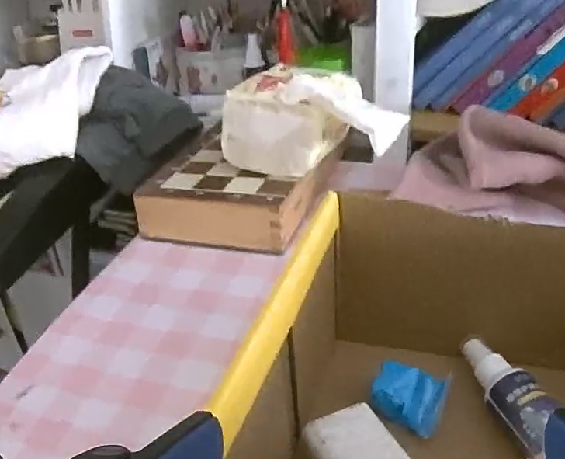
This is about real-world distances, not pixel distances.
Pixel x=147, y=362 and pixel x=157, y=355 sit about 0.009 metres from each other.
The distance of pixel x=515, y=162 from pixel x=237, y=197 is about 0.264 metres.
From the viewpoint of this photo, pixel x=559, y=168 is 0.517 metres away.
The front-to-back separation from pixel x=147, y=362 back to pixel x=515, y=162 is 0.125 metres.
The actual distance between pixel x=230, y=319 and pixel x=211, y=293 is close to 0.038 metres.
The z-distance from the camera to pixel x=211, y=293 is 0.460 metres.
